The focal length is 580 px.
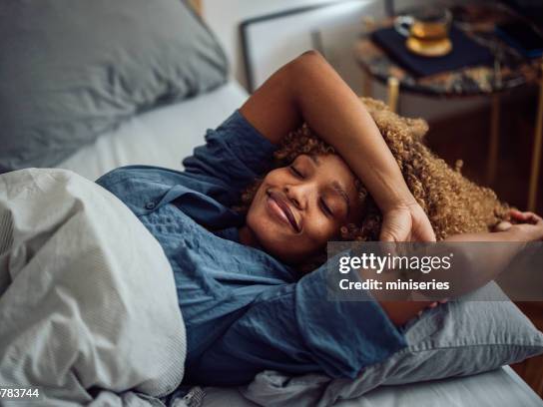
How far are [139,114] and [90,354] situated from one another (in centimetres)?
78

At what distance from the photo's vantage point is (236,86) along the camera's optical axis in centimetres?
146

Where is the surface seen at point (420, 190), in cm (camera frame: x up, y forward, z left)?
(2, 89, -23)

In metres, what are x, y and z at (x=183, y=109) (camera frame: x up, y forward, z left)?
(0.22, 1.35, 0.21)

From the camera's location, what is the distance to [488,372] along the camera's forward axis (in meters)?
0.84

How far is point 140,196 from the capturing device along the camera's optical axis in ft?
2.91

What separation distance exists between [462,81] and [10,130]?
1.00 m

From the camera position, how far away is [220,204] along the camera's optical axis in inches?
37.3

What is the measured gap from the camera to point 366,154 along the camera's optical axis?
891 mm

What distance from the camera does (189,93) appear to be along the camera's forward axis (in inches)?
53.5

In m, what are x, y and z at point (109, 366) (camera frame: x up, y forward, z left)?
(-0.19, 0.67, 0.19)

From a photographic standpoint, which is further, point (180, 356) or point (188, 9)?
point (188, 9)

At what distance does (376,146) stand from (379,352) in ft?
1.08

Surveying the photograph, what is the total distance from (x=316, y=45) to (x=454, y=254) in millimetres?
1161

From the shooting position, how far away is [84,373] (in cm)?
67

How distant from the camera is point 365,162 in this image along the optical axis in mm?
888

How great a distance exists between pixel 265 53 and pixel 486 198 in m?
0.97

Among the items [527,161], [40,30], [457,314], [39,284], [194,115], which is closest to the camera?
[39,284]

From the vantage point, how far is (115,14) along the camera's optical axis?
4.01 feet

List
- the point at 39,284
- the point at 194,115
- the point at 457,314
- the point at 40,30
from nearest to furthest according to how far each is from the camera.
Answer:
the point at 39,284, the point at 457,314, the point at 40,30, the point at 194,115

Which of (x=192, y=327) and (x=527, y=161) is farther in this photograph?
(x=527, y=161)

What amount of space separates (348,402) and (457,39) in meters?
1.11
